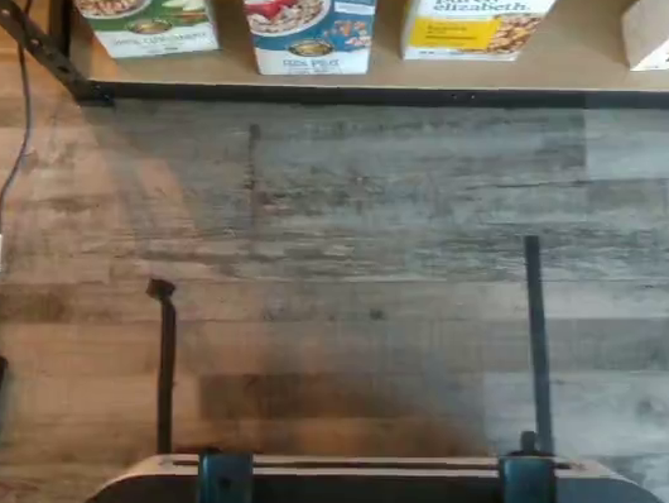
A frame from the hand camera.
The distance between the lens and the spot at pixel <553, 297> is 37 inches.
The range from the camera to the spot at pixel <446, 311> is 37 inches.
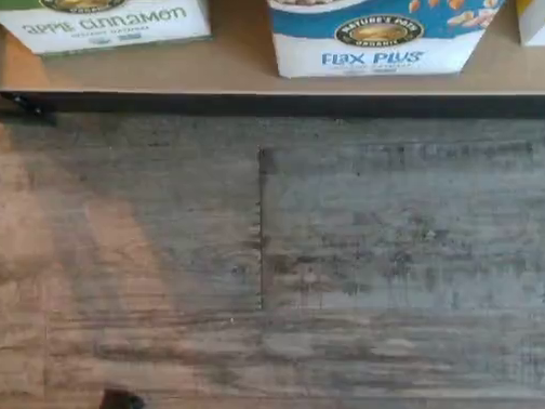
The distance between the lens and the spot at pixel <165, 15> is 17 inches.
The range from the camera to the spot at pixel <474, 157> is 21 inches.
